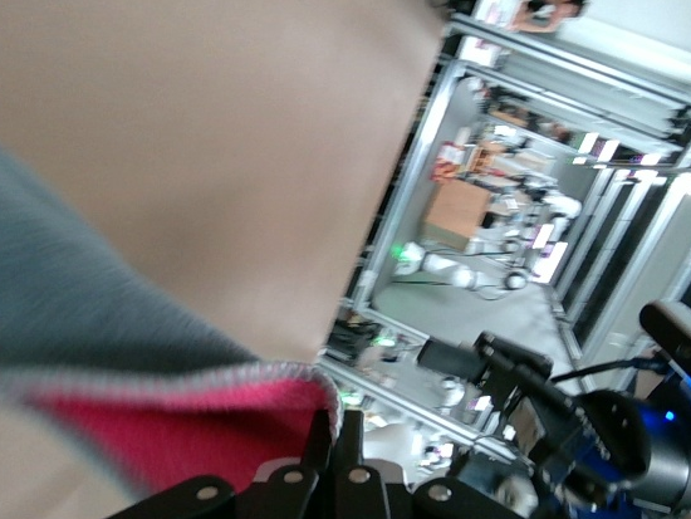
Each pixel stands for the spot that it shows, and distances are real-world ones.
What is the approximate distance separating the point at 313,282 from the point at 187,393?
1.057 metres

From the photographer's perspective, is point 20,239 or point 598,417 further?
point 598,417

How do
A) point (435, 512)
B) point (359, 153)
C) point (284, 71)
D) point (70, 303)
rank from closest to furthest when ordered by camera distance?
point (435, 512) < point (70, 303) < point (284, 71) < point (359, 153)

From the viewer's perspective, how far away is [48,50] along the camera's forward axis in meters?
0.318

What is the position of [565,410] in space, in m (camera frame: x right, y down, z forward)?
(0.159, 0.109, 0.344)

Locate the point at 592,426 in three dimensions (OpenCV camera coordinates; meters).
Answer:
(0.172, 0.116, 0.330)

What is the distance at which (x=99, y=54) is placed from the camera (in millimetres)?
355

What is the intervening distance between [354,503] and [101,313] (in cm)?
12.8

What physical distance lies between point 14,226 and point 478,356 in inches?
13.26

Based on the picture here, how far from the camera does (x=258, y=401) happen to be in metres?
0.165

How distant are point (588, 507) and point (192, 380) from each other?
0.287m

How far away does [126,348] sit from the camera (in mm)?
178

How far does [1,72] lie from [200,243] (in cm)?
32.3

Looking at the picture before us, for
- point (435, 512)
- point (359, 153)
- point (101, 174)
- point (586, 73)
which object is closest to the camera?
point (435, 512)

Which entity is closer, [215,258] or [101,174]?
[101,174]

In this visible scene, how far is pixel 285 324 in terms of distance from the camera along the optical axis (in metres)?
1.139

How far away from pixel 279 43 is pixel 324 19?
0.126m

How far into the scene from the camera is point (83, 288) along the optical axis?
0.193m

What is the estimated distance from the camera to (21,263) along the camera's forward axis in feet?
0.640

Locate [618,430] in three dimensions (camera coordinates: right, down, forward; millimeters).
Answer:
(187, 117, 323)

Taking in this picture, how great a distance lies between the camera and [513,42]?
56.49 inches

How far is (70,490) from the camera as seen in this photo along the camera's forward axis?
0.567 metres

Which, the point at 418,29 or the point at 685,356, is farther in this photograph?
the point at 418,29
